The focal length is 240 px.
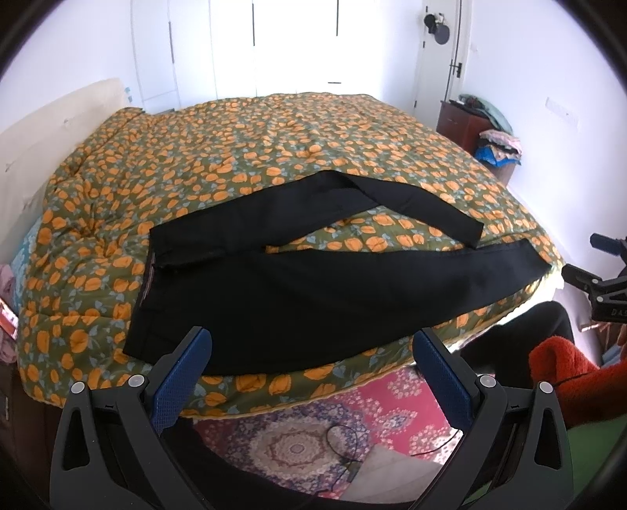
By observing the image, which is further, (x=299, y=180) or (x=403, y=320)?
(x=299, y=180)

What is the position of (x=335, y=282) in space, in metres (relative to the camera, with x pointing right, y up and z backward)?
(0.042, -0.038, -0.408)

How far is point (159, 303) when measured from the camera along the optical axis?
368 mm

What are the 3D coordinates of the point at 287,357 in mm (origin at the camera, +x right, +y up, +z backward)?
(-32, -139, -325)

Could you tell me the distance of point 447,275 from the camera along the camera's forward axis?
412 mm

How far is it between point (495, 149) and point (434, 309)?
6.156ft

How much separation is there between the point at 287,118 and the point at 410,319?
3.594ft

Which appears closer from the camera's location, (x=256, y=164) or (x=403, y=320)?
(x=403, y=320)

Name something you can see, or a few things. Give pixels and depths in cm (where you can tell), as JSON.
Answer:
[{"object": "patterned red rug", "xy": [353, 416], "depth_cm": 64.2}, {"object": "bed", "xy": [274, 137], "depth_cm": 86.4}, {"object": "dark wooden dresser", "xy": [466, 126], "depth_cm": 146.4}, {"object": "orange fleece sleeve", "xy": [576, 377]}]

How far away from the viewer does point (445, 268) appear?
427mm

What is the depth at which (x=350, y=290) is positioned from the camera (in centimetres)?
39.6

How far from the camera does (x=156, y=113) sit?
1726 millimetres

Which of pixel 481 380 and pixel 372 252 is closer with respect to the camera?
pixel 481 380

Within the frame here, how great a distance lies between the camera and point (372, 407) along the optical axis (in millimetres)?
659

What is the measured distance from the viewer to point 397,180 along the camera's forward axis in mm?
658

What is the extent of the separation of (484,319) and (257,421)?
0.690 m

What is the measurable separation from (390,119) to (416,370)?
1.197 metres

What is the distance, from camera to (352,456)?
0.552 m
